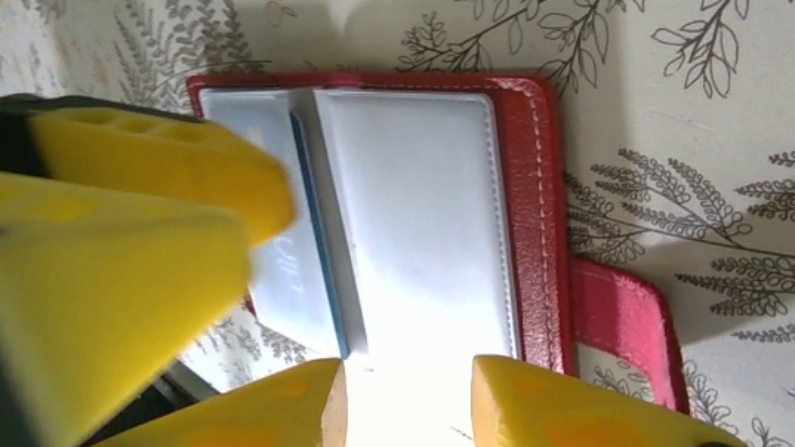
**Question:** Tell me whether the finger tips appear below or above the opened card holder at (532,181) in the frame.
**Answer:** below

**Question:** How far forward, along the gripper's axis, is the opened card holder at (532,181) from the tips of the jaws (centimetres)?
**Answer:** ~4 centimetres

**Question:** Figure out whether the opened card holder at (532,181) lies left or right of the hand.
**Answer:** right

